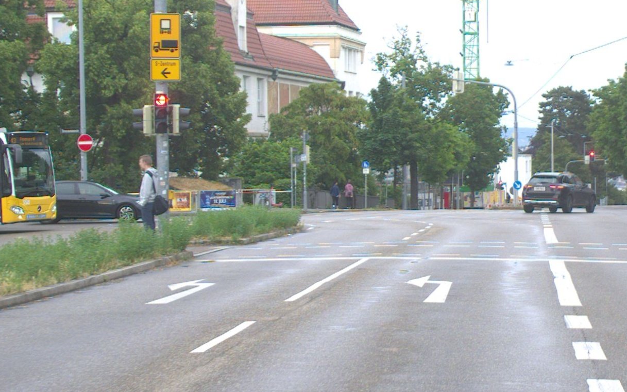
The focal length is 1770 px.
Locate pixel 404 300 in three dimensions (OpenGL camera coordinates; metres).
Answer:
(1.06, -1.21, -20.65)

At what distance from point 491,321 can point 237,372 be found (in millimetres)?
5056

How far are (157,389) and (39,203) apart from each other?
40.3 metres

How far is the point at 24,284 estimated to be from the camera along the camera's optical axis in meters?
21.9

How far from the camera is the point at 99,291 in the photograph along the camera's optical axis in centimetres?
2342

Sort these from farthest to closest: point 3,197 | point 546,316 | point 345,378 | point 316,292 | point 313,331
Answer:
point 3,197, point 316,292, point 546,316, point 313,331, point 345,378

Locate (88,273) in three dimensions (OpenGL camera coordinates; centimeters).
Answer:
(-312, -107, -2455)

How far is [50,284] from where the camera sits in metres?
23.0

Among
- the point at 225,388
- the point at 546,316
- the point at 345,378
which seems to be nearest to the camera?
the point at 225,388

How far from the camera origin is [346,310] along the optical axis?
752 inches

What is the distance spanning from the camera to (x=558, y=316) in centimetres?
1850

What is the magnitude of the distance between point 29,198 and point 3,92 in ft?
97.1

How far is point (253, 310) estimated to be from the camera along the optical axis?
19.0 meters

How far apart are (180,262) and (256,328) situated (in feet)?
42.2

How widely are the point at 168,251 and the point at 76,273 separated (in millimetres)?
5869

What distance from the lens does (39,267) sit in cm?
2360

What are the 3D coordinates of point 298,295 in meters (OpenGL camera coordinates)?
(-0.18, -1.19, -21.40)

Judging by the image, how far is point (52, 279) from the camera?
2321 centimetres

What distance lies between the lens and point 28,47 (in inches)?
3153

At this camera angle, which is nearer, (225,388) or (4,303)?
(225,388)

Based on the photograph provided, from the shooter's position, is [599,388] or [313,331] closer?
[599,388]

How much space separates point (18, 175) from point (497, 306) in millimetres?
34122

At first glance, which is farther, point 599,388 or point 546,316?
point 546,316
